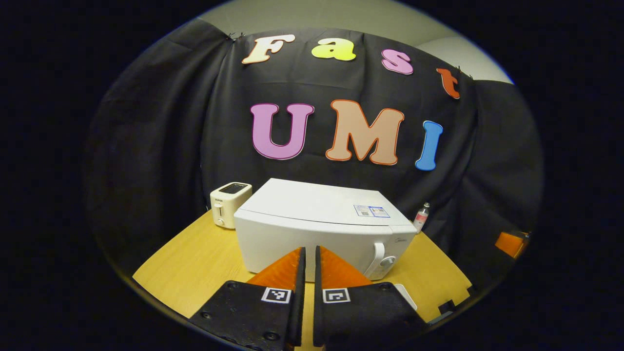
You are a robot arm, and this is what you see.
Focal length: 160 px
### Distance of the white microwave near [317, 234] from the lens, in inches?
around 10.1 inches

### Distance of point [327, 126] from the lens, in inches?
around 24.6 inches

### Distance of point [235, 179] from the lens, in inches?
around 30.0 inches

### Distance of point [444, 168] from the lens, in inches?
around 23.5 inches

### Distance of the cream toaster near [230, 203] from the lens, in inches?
around 20.1 inches

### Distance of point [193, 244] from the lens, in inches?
around 14.6 inches

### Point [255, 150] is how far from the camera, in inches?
around 28.3 inches

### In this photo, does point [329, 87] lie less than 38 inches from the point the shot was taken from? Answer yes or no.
yes

